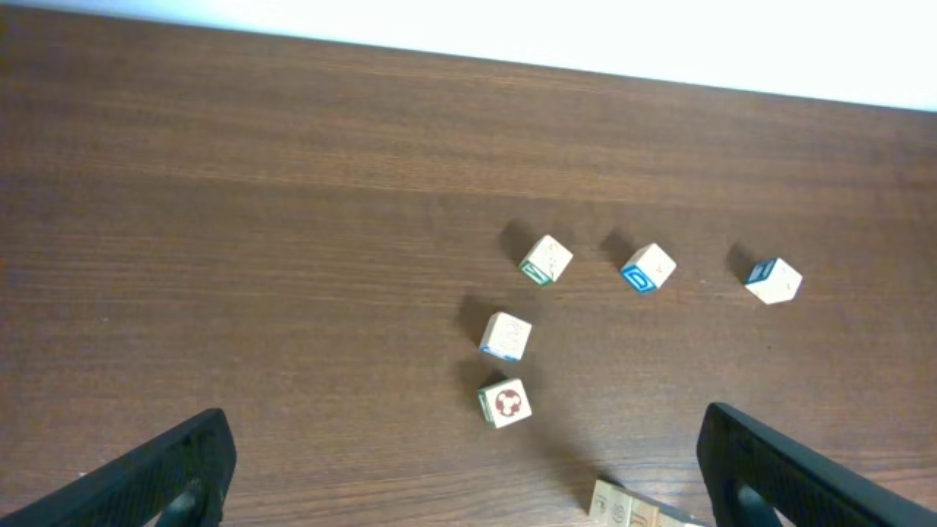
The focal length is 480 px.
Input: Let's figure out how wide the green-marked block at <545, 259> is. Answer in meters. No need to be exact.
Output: 0.03 m
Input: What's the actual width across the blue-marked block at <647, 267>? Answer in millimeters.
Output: 42 mm
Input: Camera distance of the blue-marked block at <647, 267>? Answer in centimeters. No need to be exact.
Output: 43 cm
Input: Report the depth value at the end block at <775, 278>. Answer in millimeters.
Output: 452 mm
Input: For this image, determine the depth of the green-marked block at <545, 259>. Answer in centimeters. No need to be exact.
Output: 41 cm
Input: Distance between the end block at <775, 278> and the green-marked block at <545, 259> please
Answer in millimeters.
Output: 233 mm
